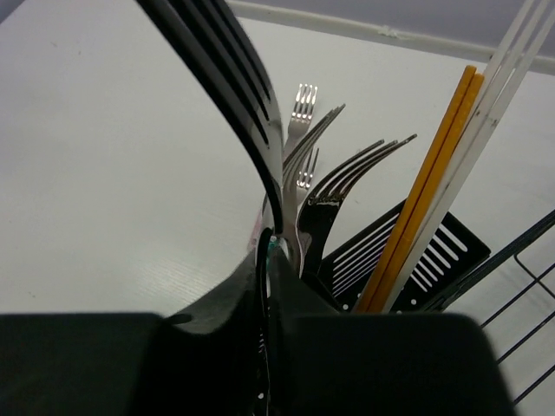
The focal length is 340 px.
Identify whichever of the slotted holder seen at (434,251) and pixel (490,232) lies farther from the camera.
The more distant is pixel (490,232).
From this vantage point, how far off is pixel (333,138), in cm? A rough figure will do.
Pixel (333,138) sits about 40 centimetres away.
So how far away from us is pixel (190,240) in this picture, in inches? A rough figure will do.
14 inches.
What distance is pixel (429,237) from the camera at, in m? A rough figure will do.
About 0.18 metres from the camera.
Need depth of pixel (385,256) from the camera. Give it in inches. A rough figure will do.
Roughly 8 inches from the viewpoint.
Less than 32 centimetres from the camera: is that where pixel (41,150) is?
No.
